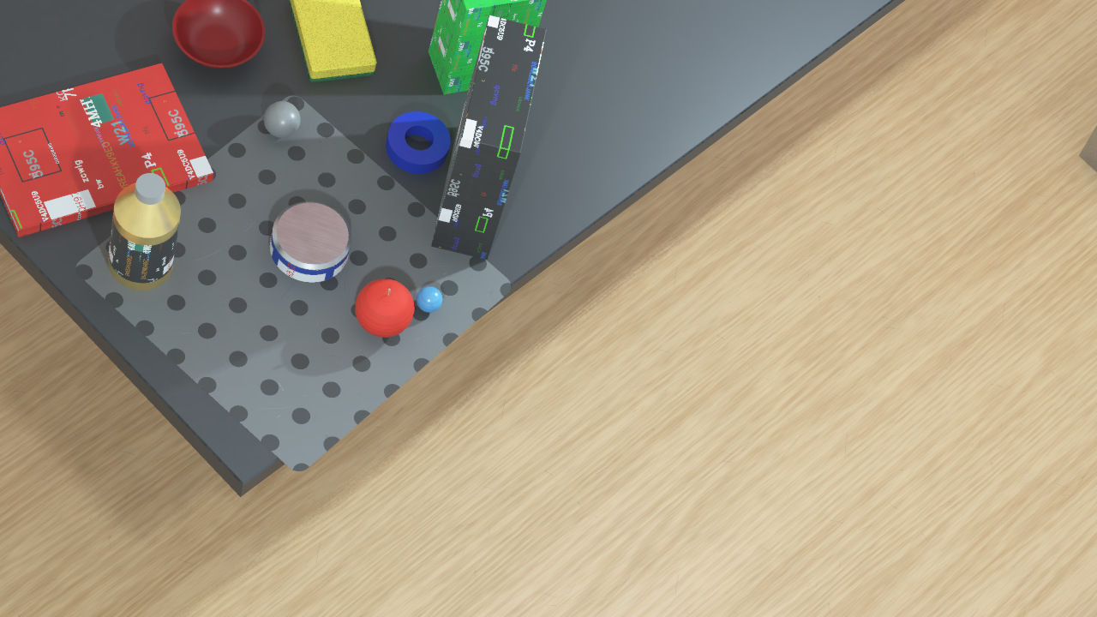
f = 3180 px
[INFO] the ball near <282, 119> depth value: 3.44m.
[INFO] true distance the roll of tape near <411, 155> to the ball near <282, 119>: 0.15m.
[INFO] dist the bowl near <218, 32> to the can near <310, 242>: 0.30m.
[INFO] width of the can near <310, 242>: 0.08m.
